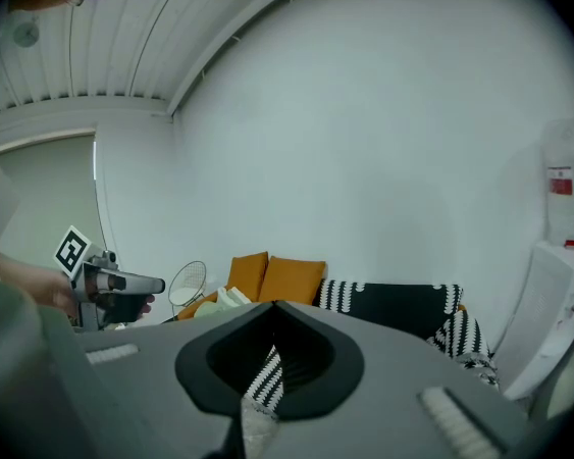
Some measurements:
Query: How far does the camera sit from point x=298, y=116? Tell me briefly.
Result: I'd estimate 83.1 cm.
Query: Do you think point x=138, y=284 or point x=348, y=205 is closer to the camera? Tell me briefly.
Result: Point x=138, y=284, I think.
Query: camera to point x=208, y=272 distance pls
Tell me briefly.
Result: Its depth is about 173.4 cm.
Query: What distance is point x=395, y=286 from the camera at? Tell me briefly.
Result: Around 71.6 cm.
Query: How far does the camera sit from point x=254, y=159? Tell me briefly.
Result: Approximately 109.2 cm.
Query: Give me the range from the camera to point x=281, y=90. Tell me briefly.
Result: It's about 82.8 cm away.
